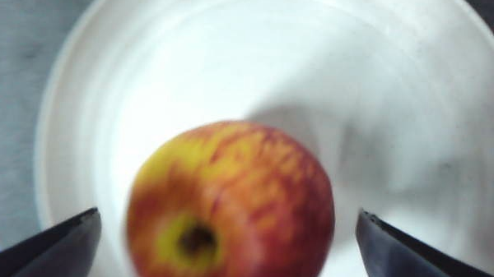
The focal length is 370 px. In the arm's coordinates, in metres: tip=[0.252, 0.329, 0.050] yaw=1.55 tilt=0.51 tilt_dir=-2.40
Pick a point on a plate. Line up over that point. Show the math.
Plate: pixel (215, 49)
Where the gripper would land: (236, 218)
Offset right in the image ≈ -0.022 m
Offset up in the image ≈ 0.071 m
Image right, in the arm's axes = (cos(yaw), sin(yaw)) = (cos(1.55), sin(1.55)) = (0.021, 1.000)
Image up, in the arm's axes = (-sin(yaw), cos(yaw)) = (-1.000, 0.021)
Move = offset right * image right + offset up * image up = -0.022 * (0.021, 1.000) + 0.071 * (-1.000, 0.021) = (-0.071, -0.021) m
New position = tip + move = (0.252, 0.329) + (-0.071, -0.021) = (0.181, 0.308) m
Distance to move = sqrt((-0.071)^2 + (-0.021)^2) = 0.074 m
Lined up to begin with (within 0.02 m)? 0.074 >= 0.02, so no
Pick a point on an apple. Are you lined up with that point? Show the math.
Apple: pixel (230, 223)
Where the gripper would land: (236, 218)
Offset right in the image ≈ 0.009 m
Offset up in the image ≈ 0.005 m
Image right, in the arm's axes = (cos(yaw), sin(yaw)) = (cos(1.55), sin(1.55)) = (0.021, 1.000)
Image up, in the arm's axes = (-sin(yaw), cos(yaw)) = (-1.000, 0.021)
Move = offset right * image right + offset up * image up = 0.009 * (0.021, 1.000) + 0.005 * (-1.000, 0.021) = (-0.005, 0.009) m
New position = tip + move = (0.252, 0.329) + (-0.005, 0.009) = (0.247, 0.338) m
Distance to move = sqrt((-0.005)^2 + 0.009^2) = 0.010 m
Lined up (within 0.02 m)? 0.010 < 0.02, so yes
